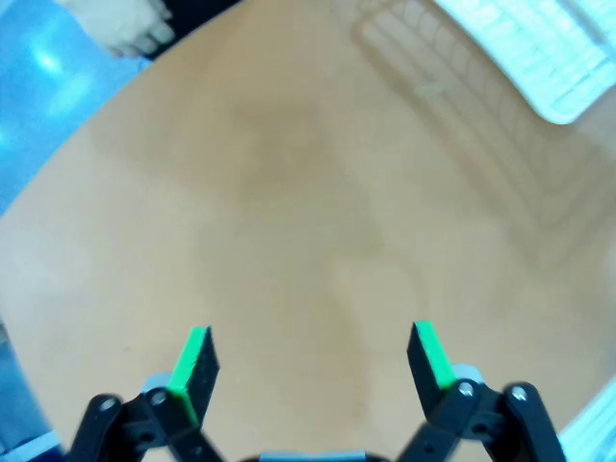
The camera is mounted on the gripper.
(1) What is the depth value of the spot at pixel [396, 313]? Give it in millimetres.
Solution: 286 millimetres
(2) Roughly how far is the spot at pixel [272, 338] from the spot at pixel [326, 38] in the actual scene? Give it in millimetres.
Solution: 297 millimetres
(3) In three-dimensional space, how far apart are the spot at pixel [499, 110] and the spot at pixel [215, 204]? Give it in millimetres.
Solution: 291 millimetres
